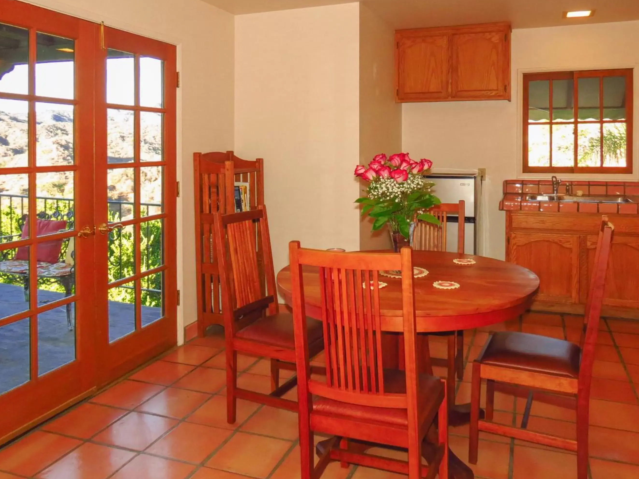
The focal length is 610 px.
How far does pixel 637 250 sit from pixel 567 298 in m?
0.61

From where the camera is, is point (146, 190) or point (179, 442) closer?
point (179, 442)

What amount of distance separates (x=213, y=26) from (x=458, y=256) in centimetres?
252

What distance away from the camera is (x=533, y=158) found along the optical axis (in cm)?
538

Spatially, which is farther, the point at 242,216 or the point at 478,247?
the point at 478,247

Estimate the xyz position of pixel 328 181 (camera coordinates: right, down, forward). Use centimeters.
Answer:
(7, -43, 449)

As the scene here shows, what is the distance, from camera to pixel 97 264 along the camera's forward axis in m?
3.31

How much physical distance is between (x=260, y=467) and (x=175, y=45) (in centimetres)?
274

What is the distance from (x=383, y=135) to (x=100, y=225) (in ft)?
8.14

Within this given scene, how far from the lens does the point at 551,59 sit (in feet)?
16.9

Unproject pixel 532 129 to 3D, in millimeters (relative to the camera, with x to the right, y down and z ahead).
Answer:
(1886, -971, 5359)

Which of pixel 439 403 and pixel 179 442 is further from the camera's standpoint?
pixel 179 442

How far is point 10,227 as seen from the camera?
2769 mm

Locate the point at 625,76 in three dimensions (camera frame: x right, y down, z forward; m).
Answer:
(2.55, -1.36, 5.05)

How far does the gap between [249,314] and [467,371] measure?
4.53 feet

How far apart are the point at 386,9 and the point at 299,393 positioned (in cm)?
335

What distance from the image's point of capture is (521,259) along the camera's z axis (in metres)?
4.71

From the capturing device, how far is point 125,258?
3555 millimetres

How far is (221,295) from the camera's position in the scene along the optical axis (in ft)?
13.1

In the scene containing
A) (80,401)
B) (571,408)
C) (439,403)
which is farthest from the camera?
(80,401)

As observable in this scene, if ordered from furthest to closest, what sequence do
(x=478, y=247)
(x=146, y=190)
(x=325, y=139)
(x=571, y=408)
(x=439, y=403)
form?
1. (x=478, y=247)
2. (x=325, y=139)
3. (x=146, y=190)
4. (x=571, y=408)
5. (x=439, y=403)

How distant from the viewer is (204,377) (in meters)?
3.50

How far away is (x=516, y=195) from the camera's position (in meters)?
5.25
